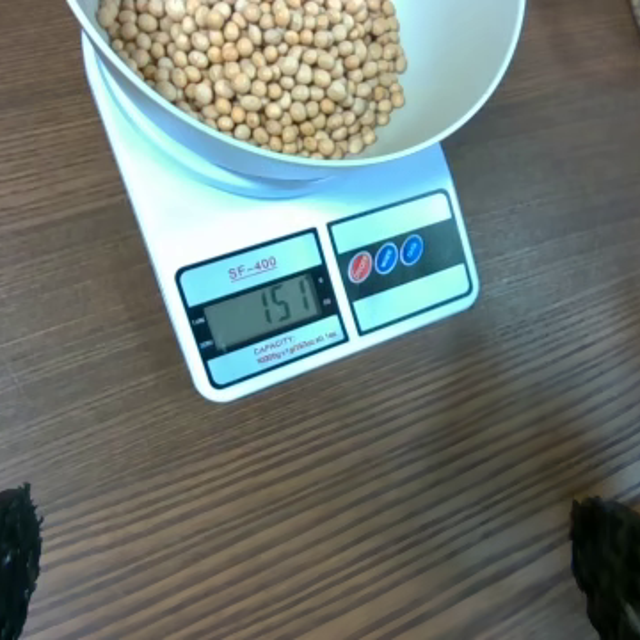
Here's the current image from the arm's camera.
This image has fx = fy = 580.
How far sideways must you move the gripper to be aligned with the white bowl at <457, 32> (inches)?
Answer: Right 2 inches
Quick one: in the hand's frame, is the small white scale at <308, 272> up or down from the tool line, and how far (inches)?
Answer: Down 1 inch
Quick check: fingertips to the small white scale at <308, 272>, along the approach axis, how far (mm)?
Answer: 176 millimetres
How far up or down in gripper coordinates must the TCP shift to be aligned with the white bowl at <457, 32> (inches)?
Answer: Up 3 inches
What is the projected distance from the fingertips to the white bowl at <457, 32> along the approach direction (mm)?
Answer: 190 millimetres
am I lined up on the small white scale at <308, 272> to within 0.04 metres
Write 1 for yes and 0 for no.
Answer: 1
